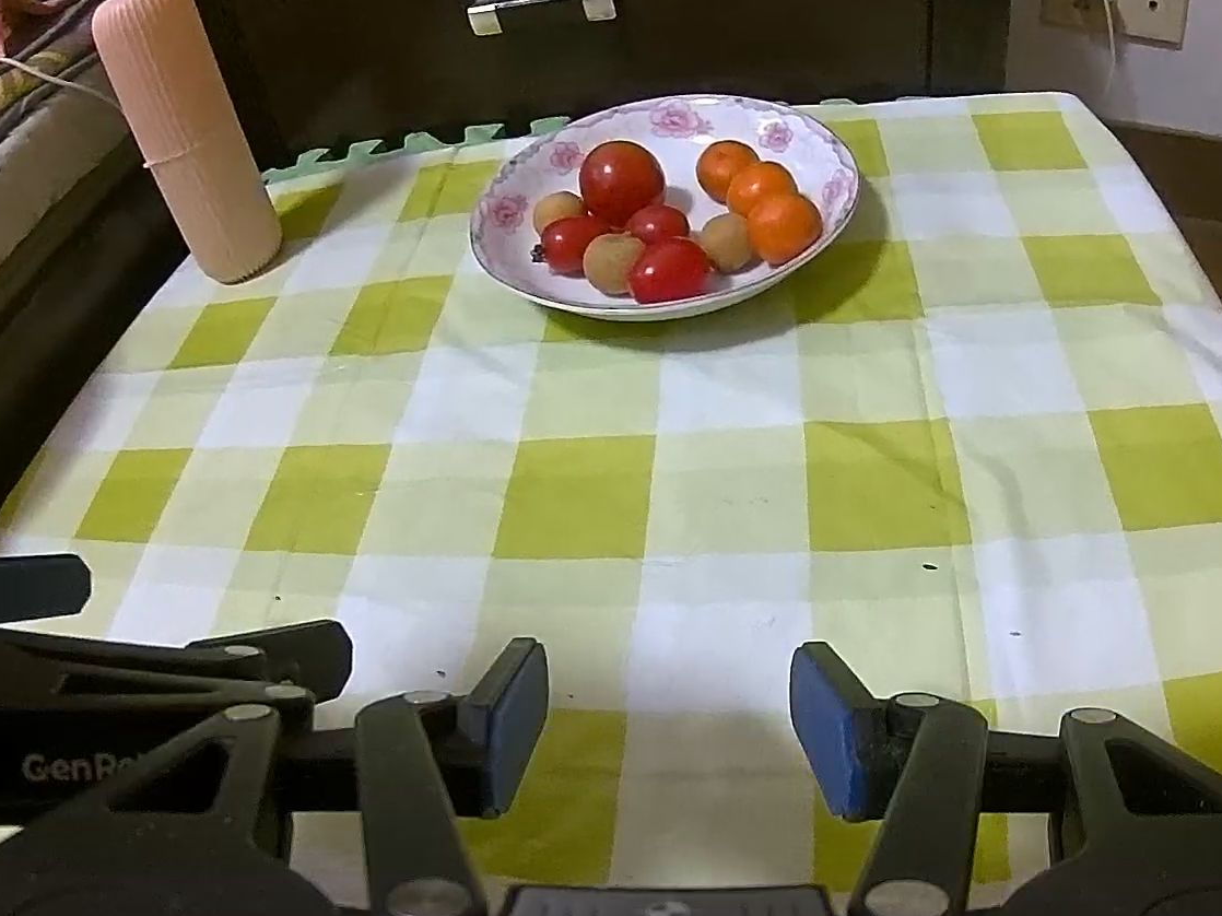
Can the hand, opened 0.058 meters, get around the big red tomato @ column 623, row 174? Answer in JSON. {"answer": true}
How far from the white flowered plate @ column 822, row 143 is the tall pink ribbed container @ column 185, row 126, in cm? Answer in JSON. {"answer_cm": 33.7}
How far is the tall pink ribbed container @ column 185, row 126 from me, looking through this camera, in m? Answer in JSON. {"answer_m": 0.352}
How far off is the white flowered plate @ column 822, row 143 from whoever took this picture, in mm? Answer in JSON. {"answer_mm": 377}
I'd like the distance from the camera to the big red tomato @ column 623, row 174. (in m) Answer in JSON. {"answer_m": 0.367}
